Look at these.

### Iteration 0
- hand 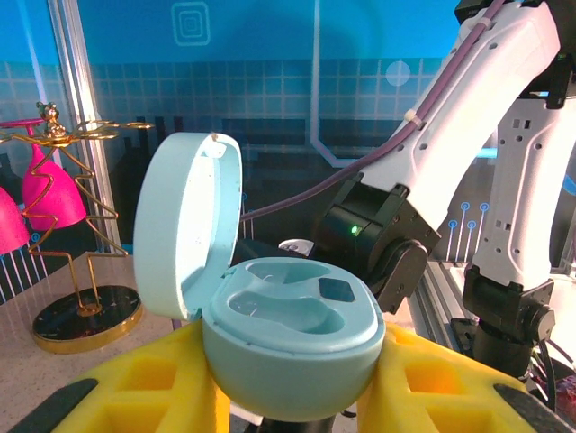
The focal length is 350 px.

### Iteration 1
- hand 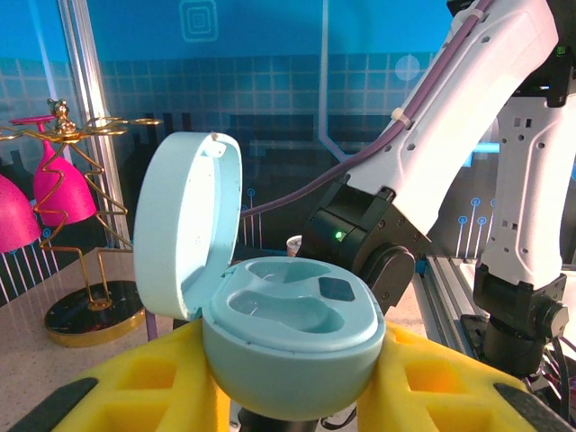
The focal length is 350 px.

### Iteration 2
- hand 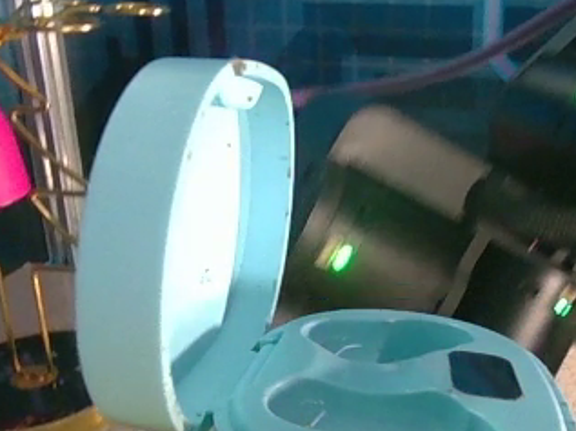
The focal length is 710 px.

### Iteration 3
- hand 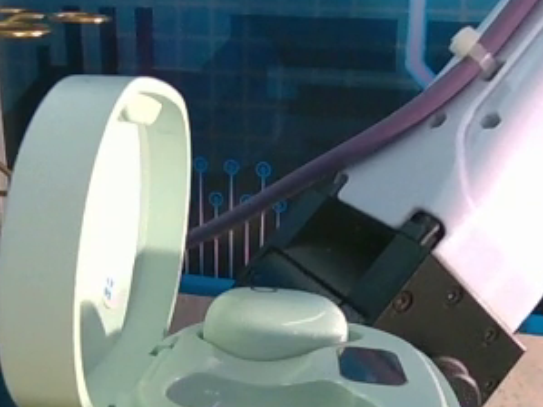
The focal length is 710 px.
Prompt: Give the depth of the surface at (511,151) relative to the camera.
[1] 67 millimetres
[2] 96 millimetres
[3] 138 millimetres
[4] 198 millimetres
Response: [4] 198 millimetres

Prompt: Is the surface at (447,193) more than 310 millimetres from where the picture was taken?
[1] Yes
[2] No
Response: [2] No

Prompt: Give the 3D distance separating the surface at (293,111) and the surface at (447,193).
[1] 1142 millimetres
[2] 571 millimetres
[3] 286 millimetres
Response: [2] 571 millimetres

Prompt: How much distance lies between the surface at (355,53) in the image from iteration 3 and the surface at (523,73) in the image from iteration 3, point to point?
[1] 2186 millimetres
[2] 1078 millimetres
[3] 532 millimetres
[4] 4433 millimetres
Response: [3] 532 millimetres

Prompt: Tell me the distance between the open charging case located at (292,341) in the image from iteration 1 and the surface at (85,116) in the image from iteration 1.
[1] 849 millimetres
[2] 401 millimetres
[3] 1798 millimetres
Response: [1] 849 millimetres

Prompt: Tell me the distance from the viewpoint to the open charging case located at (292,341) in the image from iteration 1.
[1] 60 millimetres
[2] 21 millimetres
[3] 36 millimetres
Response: [1] 60 millimetres

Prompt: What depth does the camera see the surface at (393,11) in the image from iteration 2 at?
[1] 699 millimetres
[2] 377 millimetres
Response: [1] 699 millimetres

